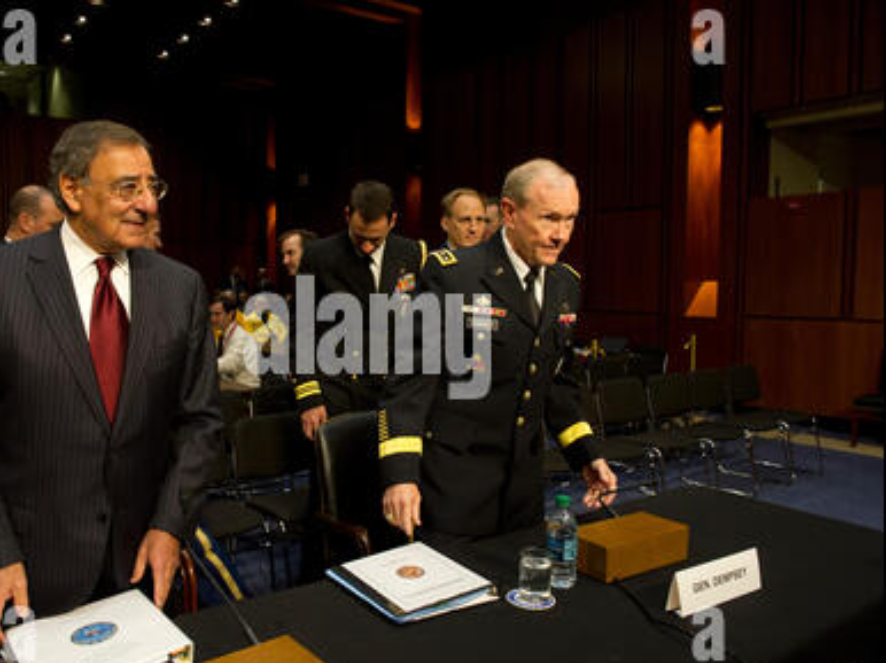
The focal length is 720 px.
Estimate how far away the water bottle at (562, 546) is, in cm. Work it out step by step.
Edge pixels: (562, 491), (562, 590)
True size parallel to the image plane ≈ 22.2 cm
Size in pixels = 590 − 491 = 99 px
Depth = focal length × true size / size in pixels = 720 × 22.2 / 99 = 161.5 cm
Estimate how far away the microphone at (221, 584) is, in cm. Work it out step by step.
Edge pixels: (193, 532), (258, 643)
True size parallel to the image plane ≈ 24.1 cm
Size in pixels = √((258 − 193)² + (643 − 532)²) = 129 px
Depth = focal length × true size / size in pixels = 720 × 24.1 / 129 = 134.5 cm
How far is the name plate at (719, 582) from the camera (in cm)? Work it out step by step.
Edge pixels: (666, 601), (760, 570)
True size parallel to the image plane ≈ 20.9 cm
Size in pixels = √((760 − 666)² + (601 − 570)²) = 99 px
Depth = focal length × true size / size in pixels = 720 × 20.9 / 99 = 152.0 cm
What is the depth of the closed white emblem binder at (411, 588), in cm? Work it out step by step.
Edge pixels: (326, 572), (497, 598)
True size parallel to the image plane ≈ 36.4 cm
Size in pixels = √((497 − 326)² + (598 − 572)²) = 173 px
Depth = focal length × true size / size in pixels = 720 × 36.4 / 173 = 151.5 cm
